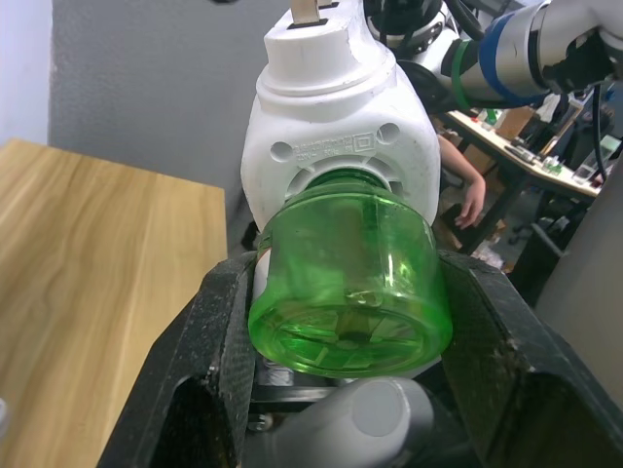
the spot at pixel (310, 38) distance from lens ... 0.084 metres
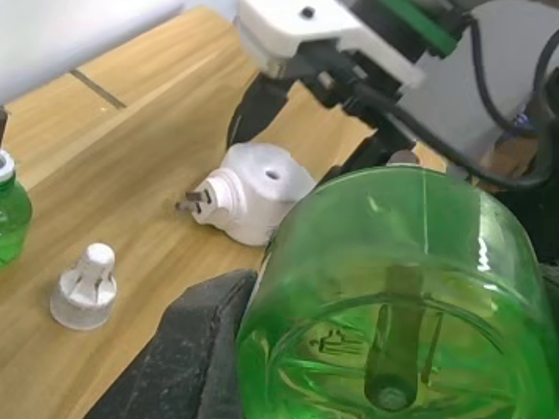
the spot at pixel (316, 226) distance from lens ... 0.090 metres
